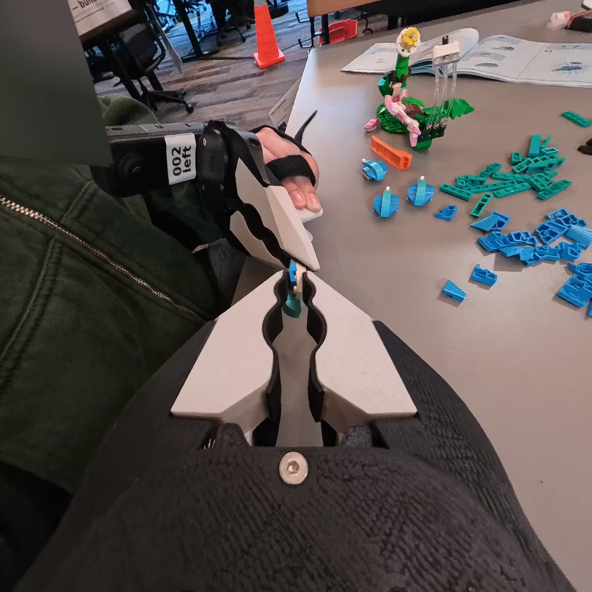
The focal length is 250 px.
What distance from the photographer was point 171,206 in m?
0.300

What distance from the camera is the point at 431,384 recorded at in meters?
0.071

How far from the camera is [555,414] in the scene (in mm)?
152

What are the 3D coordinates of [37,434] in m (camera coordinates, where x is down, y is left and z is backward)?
(0.077, 0.143, -0.138)

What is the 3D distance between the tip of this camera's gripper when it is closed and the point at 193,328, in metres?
0.165

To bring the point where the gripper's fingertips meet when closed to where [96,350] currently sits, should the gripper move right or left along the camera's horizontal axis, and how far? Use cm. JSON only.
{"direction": "left", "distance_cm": 13.9}

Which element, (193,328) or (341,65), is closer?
(193,328)

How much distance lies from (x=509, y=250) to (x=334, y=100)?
389 millimetres

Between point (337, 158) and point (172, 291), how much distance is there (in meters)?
0.270

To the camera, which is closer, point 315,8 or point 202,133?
point 202,133

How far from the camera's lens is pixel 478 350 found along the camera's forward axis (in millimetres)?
179

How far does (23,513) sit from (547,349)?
1.084 ft

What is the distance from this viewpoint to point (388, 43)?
0.510 metres

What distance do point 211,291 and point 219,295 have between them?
0.039 meters

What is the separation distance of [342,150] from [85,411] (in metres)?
0.387

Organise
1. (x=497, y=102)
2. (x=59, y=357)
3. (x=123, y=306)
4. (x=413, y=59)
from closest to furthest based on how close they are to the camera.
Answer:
(x=59, y=357)
(x=123, y=306)
(x=497, y=102)
(x=413, y=59)

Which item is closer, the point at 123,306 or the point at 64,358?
the point at 64,358

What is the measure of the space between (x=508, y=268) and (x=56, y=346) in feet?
1.094

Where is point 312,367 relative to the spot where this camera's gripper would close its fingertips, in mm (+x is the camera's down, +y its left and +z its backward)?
(36, -5, 76)

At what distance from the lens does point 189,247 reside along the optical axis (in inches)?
14.36

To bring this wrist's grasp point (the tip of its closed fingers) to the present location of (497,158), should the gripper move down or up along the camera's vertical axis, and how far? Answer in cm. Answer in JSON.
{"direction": "up", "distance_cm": 13.9}

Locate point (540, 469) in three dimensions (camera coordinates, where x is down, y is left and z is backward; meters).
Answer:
(0.098, -0.138, -0.140)

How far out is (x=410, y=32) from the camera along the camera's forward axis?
0.292 meters

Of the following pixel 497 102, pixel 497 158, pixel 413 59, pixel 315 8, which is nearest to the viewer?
pixel 497 158

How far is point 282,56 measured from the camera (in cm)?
261.8

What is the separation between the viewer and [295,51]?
272.6 centimetres

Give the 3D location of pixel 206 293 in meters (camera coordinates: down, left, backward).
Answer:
(-0.004, 0.108, -0.299)
